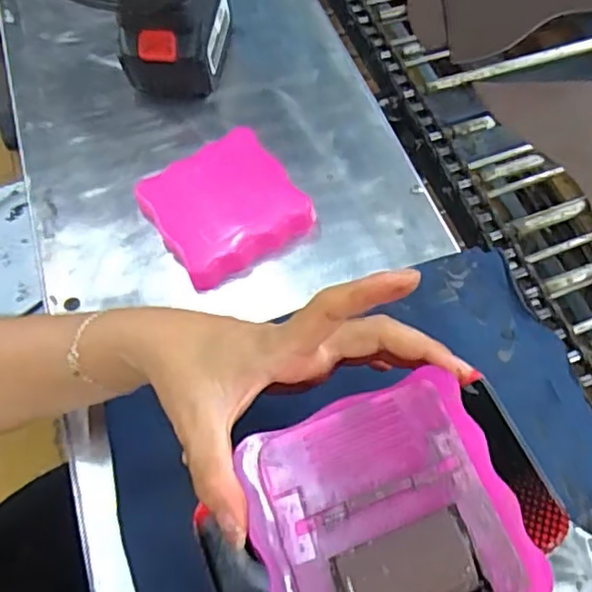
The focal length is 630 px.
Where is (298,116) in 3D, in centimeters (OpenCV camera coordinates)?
(0.4, -16.0, 54.9)

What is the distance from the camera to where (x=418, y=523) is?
26.7 centimetres

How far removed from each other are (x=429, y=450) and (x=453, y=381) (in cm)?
3.6

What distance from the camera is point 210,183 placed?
0.492 m

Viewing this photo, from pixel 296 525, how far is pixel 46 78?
47.4 centimetres

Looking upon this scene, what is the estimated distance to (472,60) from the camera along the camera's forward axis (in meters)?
0.588

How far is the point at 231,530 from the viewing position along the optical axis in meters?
0.275

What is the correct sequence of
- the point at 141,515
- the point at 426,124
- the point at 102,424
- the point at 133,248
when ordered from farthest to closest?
the point at 426,124, the point at 133,248, the point at 102,424, the point at 141,515

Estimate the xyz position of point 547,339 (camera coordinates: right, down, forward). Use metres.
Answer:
(0.181, 0.029, 0.435)

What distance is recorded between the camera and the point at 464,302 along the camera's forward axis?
17.02 inches

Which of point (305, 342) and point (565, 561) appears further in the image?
point (565, 561)

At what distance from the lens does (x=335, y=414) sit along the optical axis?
29.0 centimetres

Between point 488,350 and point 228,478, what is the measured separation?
0.682ft

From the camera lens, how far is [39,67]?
0.575m

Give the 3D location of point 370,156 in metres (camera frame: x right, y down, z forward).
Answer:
(0.065, -0.119, 0.518)

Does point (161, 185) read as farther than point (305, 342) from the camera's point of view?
Yes

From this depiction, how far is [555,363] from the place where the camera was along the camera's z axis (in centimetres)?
42.3

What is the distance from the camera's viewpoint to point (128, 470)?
41.3 centimetres

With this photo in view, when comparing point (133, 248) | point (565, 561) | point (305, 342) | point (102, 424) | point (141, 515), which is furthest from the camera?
point (133, 248)

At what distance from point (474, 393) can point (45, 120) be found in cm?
42.9

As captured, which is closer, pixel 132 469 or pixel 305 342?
pixel 305 342

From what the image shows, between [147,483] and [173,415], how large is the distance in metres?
0.125

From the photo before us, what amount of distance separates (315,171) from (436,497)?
307 millimetres
